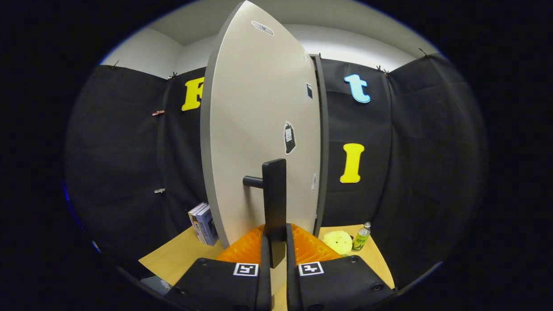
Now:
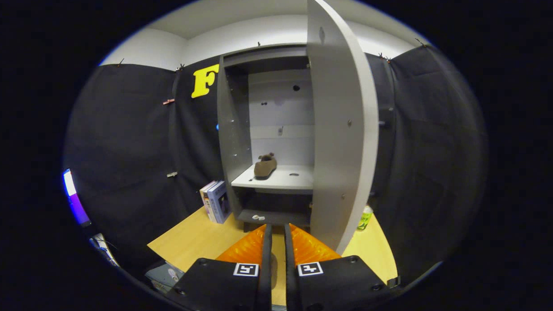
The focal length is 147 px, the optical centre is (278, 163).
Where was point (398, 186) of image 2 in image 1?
[393, 204]
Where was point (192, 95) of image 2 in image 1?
[182, 108]
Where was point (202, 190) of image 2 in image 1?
[190, 213]
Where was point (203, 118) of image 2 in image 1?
[192, 133]
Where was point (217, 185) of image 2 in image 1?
[205, 208]
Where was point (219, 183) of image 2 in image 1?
[207, 206]
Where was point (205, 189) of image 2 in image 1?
[193, 212]
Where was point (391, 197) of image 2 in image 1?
[386, 214]
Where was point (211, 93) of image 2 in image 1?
[202, 106]
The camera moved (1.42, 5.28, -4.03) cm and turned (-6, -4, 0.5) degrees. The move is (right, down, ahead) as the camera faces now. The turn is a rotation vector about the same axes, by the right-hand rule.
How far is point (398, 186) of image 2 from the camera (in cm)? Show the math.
In image 1: (393, 204)
Lens distortion: too large to triangulate
Estimated depth ≈ 74.6 cm
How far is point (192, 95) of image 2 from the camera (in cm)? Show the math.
In image 1: (182, 108)
Lens distortion: too large to triangulate
Estimated depth ≈ 86.2 cm
